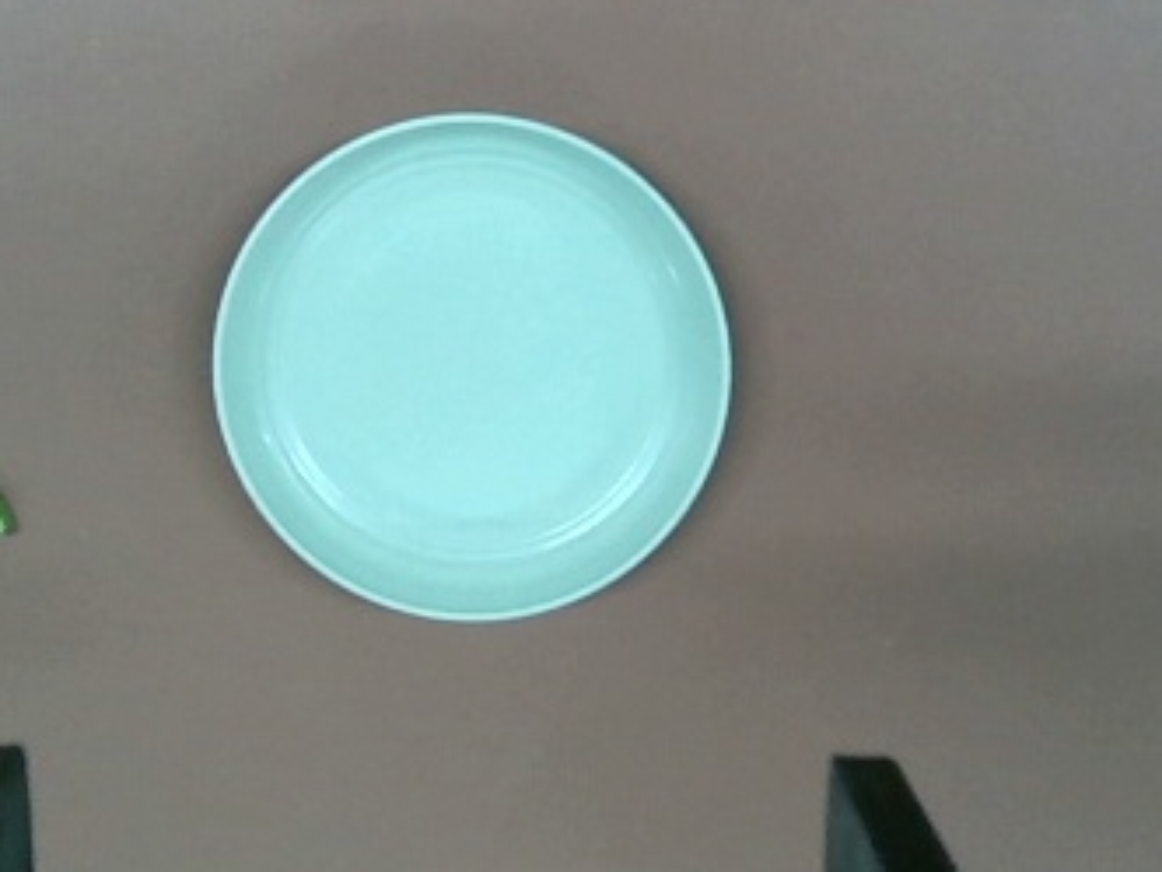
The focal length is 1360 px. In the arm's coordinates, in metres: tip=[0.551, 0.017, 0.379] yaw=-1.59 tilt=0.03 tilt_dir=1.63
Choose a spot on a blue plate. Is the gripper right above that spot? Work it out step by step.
Blue plate: pixel (470, 365)
Where the gripper would land: (519, 331)
Gap right in the picture ≈ -0.020 m
Gap up in the picture ≈ -0.013 m
Picture right, in the arm's axes = (cos(yaw), sin(yaw)) = (cos(-1.59), sin(-1.59)) = (-0.019, -1.000)
Picture up, in the arm's axes = (-sin(yaw), cos(yaw)) = (1.000, -0.019)
Move = gap right × picture right + gap up × picture up = -0.020 × (-0.019, -1.000) + (-0.013) × (1.000, -0.019) = (-0.013, 0.020) m
Goal = tip + move = (0.551, 0.017) + (-0.013, 0.020) = (0.538, 0.037) m
Distance to move = √((-0.013)² + 0.020²) = 0.024 m
Lined up (within 0.02 m)? 0.024 ≥ 0.02, so no
